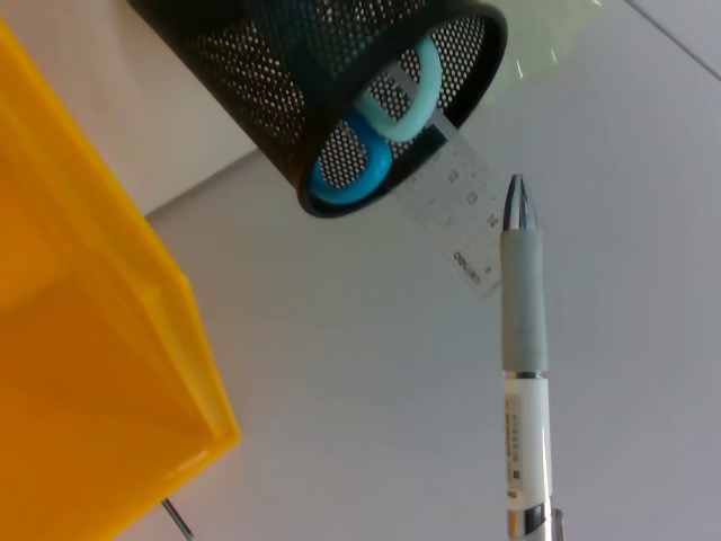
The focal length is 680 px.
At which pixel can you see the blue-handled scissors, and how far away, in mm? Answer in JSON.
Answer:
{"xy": [381, 124], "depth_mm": 180}

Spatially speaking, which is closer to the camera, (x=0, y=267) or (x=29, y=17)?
(x=29, y=17)

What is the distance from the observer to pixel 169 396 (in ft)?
1.02

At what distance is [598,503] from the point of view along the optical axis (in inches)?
12.17

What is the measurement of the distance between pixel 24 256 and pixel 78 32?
113 millimetres

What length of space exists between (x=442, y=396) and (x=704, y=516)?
0.13 m

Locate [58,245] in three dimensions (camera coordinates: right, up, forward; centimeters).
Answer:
(-13.8, 1.2, 30.6)

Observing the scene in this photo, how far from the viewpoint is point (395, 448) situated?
31.6 centimetres

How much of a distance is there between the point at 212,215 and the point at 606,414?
0.718 ft

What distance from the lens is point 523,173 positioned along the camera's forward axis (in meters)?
0.38

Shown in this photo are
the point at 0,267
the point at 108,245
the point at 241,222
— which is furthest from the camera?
the point at 241,222

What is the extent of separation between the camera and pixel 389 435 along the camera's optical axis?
1.044ft

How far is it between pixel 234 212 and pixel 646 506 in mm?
243

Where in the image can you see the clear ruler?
(460, 225)

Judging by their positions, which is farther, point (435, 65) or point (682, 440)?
point (682, 440)

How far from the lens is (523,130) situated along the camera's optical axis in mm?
388

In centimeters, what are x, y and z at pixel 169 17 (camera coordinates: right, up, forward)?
(-6.1, 7.8, 21.1)

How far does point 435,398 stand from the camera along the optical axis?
326 mm

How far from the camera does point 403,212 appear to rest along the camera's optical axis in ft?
1.20
